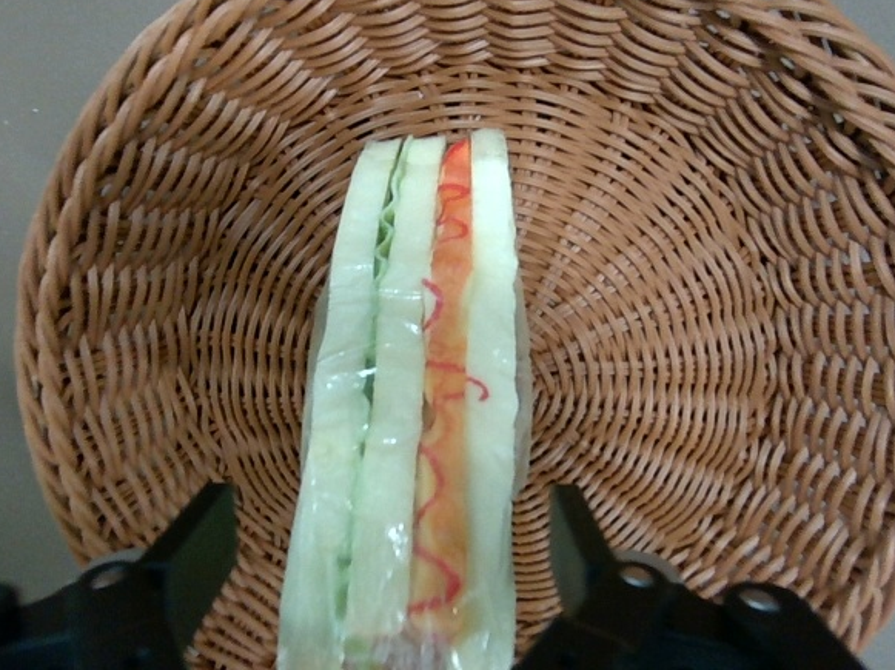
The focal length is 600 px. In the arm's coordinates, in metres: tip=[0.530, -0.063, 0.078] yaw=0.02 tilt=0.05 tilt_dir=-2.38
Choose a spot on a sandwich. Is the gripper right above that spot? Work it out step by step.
Sandwich: at (415, 408)
Going straight down, the gripper lands at: (397, 499)
Offset right in the image ≈ 0.007 m
Offset up in the image ≈ 0.035 m
Image right, in the arm's axes = (cos(yaw), sin(yaw)) = (cos(0.02), sin(0.02)) = (1.000, 0.020)
Image up, in the arm's axes = (-sin(yaw), cos(yaw)) = (-0.020, 1.000)
Move = offset right × image right + offset up × image up = 0.007 × (1.000, 0.020) + 0.035 × (-0.020, 1.000) = (0.006, 0.035) m
Goal = tip + move = (0.530, -0.063) + (0.006, 0.035) = (0.536, -0.028) m
Length of the move = √(0.006² + 0.035²) = 0.036 m
Lined up (within 0.02 m)? 0.036 ≥ 0.02, so no
